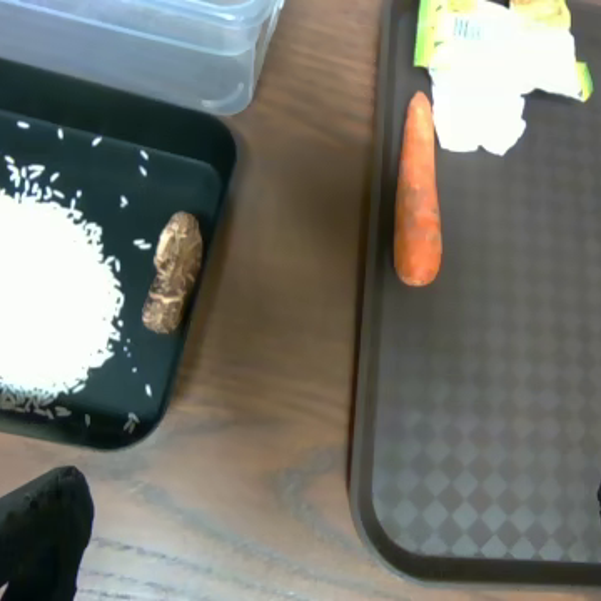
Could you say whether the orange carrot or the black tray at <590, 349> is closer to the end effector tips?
the orange carrot
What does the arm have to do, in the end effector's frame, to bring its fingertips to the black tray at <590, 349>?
0.157 m to the right, then 0.110 m down, then 0.231 m forward
